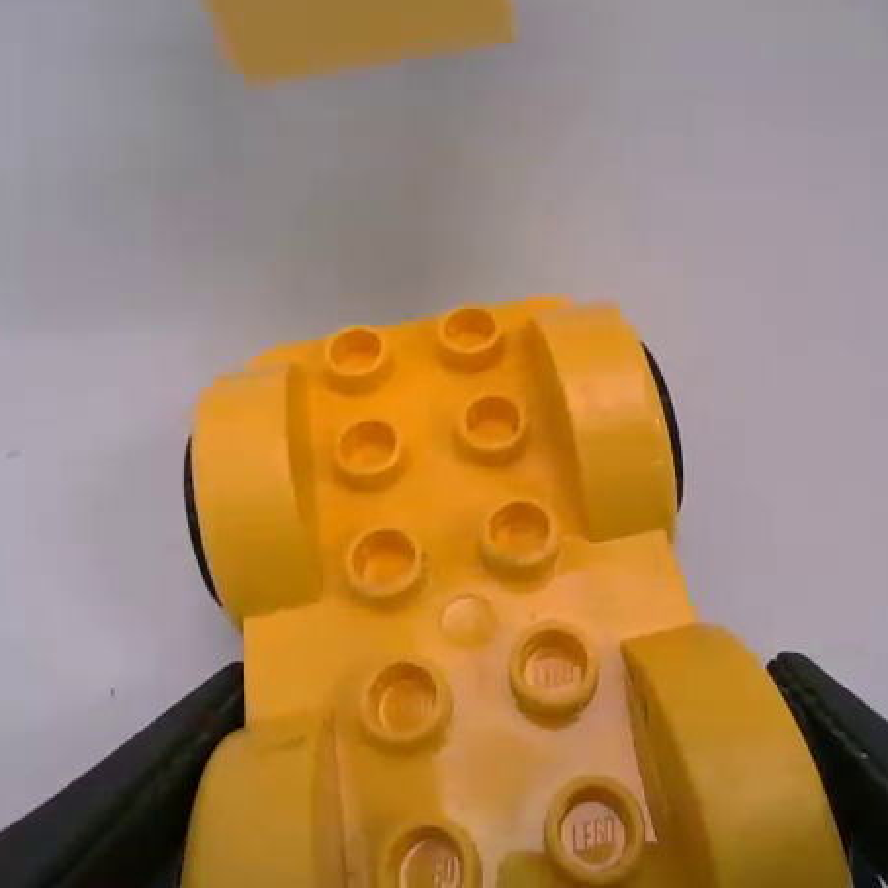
aligned with the block at pixel (360, 4) within 4.2 cm? Reply YES or NO. -> NO
how far ahead of the gripper tips is the block at pixel (360, 4) along its axis -> 2.5 cm
